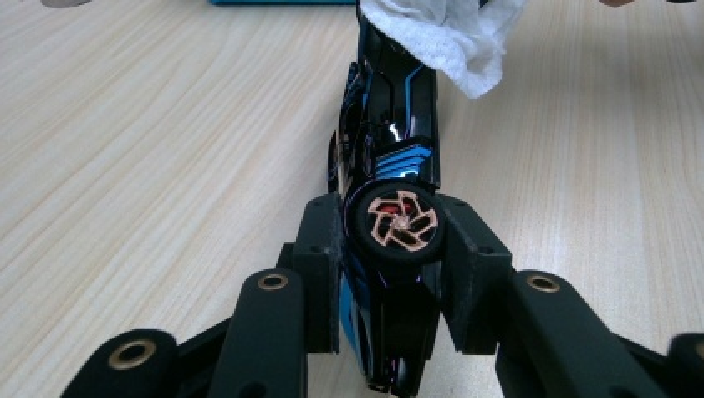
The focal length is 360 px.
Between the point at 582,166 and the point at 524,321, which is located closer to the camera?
the point at 524,321

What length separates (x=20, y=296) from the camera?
0.147m

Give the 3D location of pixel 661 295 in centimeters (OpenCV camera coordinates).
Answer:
(12.0, 3.7, 13.9)

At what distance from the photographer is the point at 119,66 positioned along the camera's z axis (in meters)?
0.234

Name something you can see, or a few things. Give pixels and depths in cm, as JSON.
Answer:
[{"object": "toy car", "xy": [392, 156], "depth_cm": 9.5}]

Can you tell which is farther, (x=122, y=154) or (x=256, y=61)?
(x=256, y=61)

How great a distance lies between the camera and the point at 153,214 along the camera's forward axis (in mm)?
168

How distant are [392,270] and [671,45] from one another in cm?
27.2

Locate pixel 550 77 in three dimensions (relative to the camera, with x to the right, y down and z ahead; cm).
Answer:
(11.9, -7.2, 21.5)

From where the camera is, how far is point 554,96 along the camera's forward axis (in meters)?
0.206

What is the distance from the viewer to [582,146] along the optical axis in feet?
0.604

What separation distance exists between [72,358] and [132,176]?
0.086m

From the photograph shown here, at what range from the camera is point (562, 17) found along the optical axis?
25.1cm

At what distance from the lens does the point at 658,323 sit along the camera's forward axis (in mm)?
133

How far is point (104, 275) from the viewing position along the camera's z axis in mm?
151

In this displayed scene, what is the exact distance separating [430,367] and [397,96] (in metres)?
0.093

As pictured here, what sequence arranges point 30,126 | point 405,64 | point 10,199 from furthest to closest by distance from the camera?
point 30,126, point 10,199, point 405,64

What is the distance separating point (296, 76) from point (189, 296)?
14.2cm
